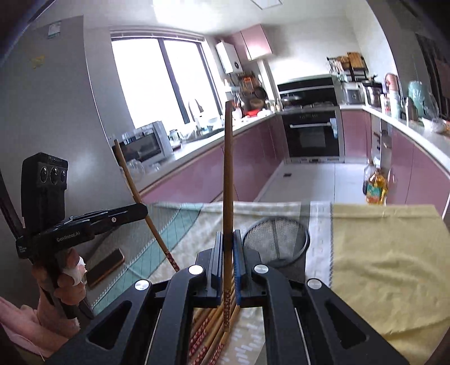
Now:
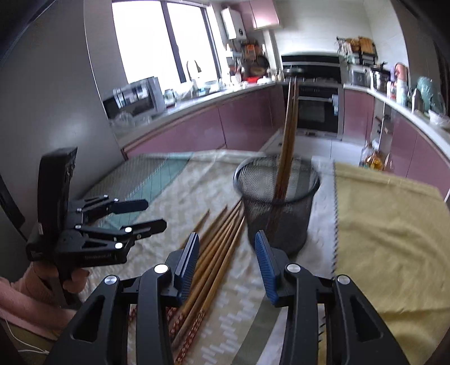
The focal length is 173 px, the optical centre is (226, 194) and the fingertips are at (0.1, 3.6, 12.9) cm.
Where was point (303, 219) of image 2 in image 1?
[301, 267]
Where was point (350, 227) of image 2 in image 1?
[344, 267]
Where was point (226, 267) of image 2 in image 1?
[239, 309]
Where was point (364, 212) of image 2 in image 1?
[358, 250]
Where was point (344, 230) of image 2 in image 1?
[339, 270]
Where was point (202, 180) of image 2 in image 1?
[214, 232]
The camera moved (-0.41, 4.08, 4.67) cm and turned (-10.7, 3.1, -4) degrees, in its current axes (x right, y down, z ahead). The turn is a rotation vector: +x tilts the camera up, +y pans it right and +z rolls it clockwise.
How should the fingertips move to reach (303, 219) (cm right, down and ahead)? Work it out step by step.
In image 1: (301, 267)
Lens distortion: too large to triangulate
Depth by eye ~ 16.2 cm
Right of the camera ~ 7.8 cm
Down from the camera ~ 2.6 cm
Offset = (right, down, depth) - fingertips = (7.8, 2.6, 16.2) - (0.1, 3.6, 12.9) = (7.7, -1.0, 3.3) cm
Between the fingers? no
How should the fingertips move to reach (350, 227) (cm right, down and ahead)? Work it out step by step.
In image 1: (344, 267)
Lens distortion: too large to triangulate
Depth by eye ~ 19.4 cm
Right of the camera ~ 17.4 cm
Down from the camera ~ 4.7 cm
Offset = (right, down, depth) - fingertips = (17.4, 4.7, 19.4) - (0.1, 3.6, 12.9) = (17.3, 1.1, 6.5) cm
Between the fingers? no
